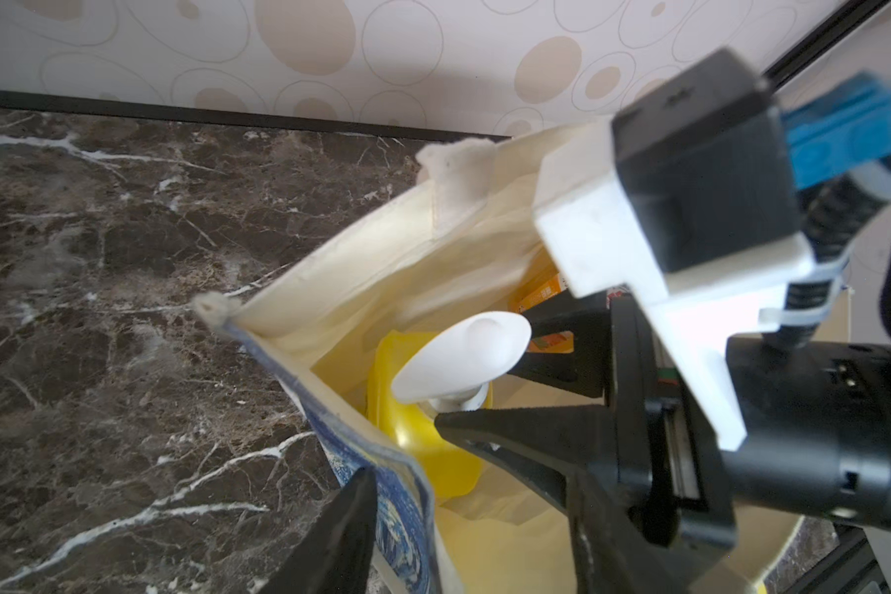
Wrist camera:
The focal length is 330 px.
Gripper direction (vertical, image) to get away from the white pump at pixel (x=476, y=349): down.
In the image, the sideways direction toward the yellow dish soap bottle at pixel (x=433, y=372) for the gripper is left.
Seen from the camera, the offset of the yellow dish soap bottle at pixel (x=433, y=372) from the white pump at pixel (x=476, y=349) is 1.7 cm to the left, 0.9 cm down and 0.3 cm forward.
